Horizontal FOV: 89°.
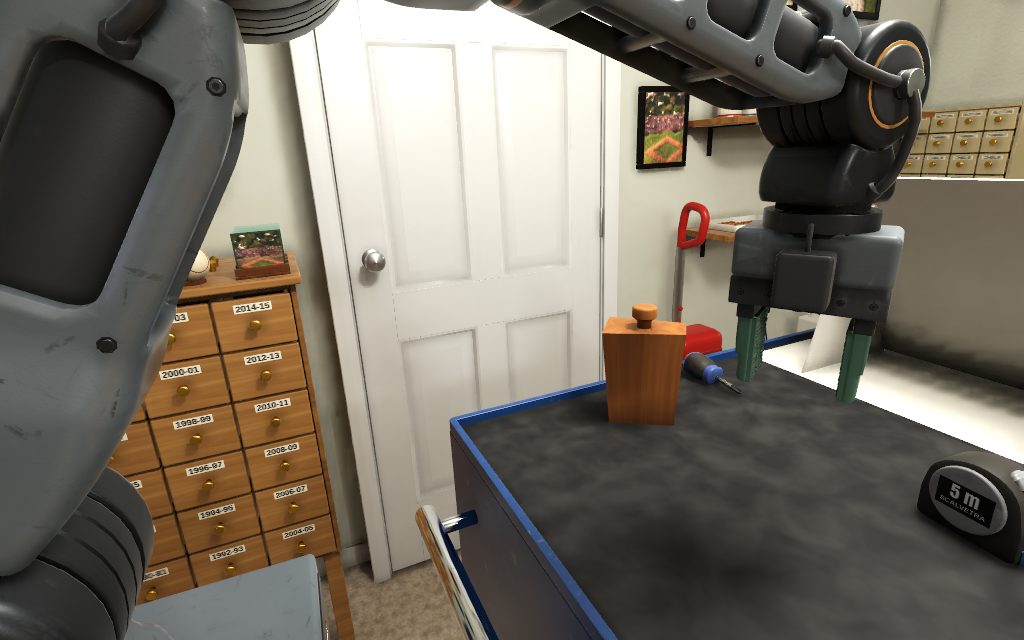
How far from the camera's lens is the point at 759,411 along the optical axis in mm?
630

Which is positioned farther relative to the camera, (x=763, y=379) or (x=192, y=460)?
(x=192, y=460)

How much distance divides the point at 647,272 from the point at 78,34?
1.866m

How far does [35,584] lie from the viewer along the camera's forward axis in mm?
189

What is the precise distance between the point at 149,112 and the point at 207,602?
0.418 meters

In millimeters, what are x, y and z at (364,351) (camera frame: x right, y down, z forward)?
(-410, 88, 1444)

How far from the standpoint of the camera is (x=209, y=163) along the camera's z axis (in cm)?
17.7

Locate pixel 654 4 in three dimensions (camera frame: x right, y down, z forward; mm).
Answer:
(63, -140, 231)

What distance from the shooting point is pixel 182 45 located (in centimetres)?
16.4

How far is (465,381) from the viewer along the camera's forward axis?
5.264 ft

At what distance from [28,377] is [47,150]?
2.89 inches

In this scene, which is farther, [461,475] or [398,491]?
[398,491]

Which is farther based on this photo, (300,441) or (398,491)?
(398,491)

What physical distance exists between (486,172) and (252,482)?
38.20 inches

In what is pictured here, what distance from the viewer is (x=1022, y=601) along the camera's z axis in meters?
0.360

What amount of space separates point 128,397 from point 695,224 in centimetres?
197.7

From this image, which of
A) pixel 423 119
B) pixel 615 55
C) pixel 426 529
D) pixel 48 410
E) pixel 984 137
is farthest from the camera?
pixel 984 137

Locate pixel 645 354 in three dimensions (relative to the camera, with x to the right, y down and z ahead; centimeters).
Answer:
(15.0, 3.9, 58.2)

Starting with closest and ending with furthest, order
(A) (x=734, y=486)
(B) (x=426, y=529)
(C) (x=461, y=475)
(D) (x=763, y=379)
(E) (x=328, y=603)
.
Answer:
(A) (x=734, y=486) → (B) (x=426, y=529) → (C) (x=461, y=475) → (D) (x=763, y=379) → (E) (x=328, y=603)

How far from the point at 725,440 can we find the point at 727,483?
0.267 ft

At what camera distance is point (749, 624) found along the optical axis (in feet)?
1.156

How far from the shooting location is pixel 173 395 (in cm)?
103.8

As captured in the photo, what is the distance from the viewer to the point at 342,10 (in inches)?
47.63
